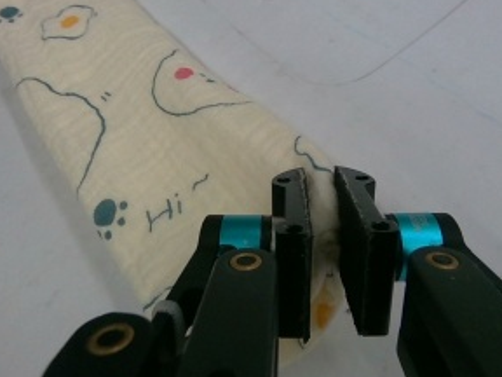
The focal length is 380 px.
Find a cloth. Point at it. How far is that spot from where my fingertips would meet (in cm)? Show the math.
Where the fingertips would meet: pixel (309, 215), depth ≈ 11.2 cm
Cloth: pixel (171, 150), depth ≈ 16.4 cm
Ahead = object depth − fingertip depth = 16.4 − 11.2 = 5.2 cm
Right of the fingertips ≈ -5.6 cm
Down from the fingertips ≈ -2.4 cm
Distance = √(ahead² + right² + down²) = √(5.2² + (-5.6)² + (-2.4)²) = 8.0 cm
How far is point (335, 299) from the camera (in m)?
0.10
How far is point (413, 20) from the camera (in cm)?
17.0
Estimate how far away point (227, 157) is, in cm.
14.8
